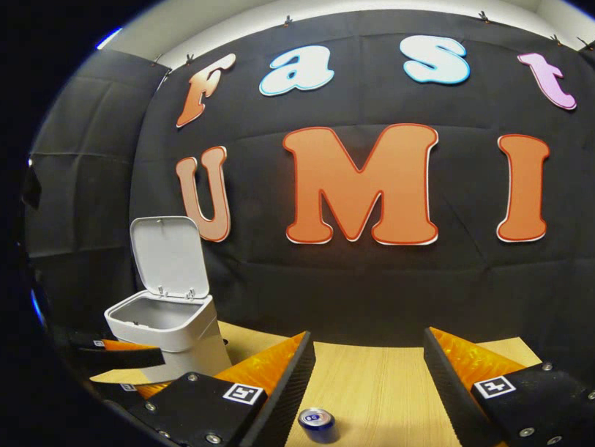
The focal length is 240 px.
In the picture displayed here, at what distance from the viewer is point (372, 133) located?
1.452ft

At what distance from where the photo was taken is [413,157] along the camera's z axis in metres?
0.407

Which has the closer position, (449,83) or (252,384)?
(252,384)

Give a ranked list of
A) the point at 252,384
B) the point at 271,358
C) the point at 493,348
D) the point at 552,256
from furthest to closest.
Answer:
1. the point at 493,348
2. the point at 552,256
3. the point at 271,358
4. the point at 252,384

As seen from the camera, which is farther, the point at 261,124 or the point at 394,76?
the point at 261,124

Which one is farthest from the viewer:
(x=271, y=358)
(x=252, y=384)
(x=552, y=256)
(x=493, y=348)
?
(x=493, y=348)

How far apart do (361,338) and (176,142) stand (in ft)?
3.112

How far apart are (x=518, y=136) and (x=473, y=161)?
148mm

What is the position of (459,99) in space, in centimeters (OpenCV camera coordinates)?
(33.1, -32.5, 35.6)

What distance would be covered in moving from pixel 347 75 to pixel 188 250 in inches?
23.04

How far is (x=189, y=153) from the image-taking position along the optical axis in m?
0.698

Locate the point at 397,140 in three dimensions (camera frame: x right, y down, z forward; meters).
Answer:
(0.193, -0.196, 0.417)

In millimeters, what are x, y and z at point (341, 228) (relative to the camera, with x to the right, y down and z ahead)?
(94, 12, 493)

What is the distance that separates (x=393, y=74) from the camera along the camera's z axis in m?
0.420

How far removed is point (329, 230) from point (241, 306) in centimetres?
41.4

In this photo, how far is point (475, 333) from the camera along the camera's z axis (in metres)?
0.414

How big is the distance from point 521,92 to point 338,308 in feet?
2.617

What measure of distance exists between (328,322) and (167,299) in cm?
41.7

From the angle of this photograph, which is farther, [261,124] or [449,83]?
[261,124]

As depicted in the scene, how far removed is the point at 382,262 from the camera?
18.68 inches

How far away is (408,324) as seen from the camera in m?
0.486

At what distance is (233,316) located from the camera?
714mm

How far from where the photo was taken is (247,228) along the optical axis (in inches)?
24.09
